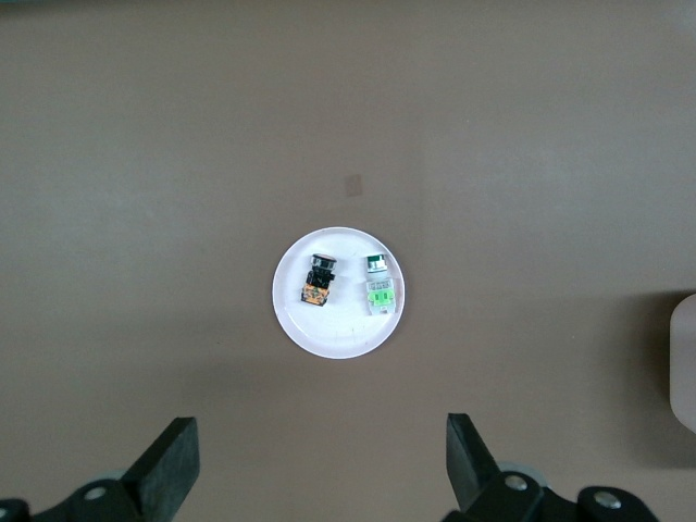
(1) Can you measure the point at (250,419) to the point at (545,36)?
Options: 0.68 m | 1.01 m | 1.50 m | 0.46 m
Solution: 0.68 m
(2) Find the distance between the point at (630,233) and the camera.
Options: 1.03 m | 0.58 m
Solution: 0.58 m
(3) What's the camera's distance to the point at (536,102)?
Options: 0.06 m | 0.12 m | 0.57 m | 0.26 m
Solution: 0.57 m
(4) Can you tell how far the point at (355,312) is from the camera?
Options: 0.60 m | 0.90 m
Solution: 0.60 m
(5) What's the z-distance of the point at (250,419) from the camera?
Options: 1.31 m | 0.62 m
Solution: 0.62 m
